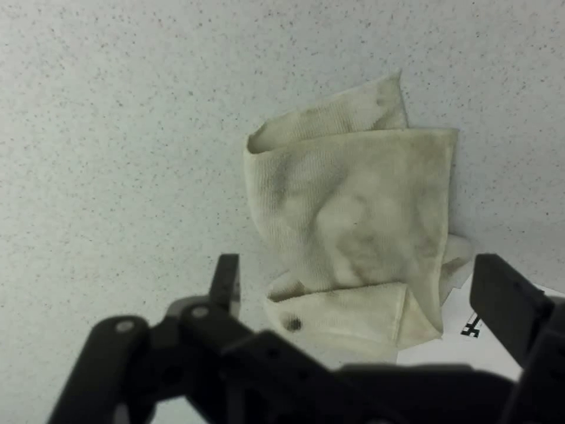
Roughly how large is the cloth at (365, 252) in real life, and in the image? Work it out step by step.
Actual span ≈ 20.5 cm
Edges: (340, 93), (381, 352)
Apparent span = √((381 − 340)² + (352 − 93)²) = 262 px
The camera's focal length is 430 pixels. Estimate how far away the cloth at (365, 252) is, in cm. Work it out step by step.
Distance from the camera = focal length × actual span / apparent span = 430 × 20.5 / 262 = 33.6 cm
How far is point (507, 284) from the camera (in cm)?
13.7
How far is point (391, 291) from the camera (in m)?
0.325
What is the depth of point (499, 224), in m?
0.352
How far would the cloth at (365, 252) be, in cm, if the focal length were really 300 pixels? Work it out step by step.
Distance from the camera = focal length × actual span / apparent span = 300 × 20.5 / 262 = 23.5 cm
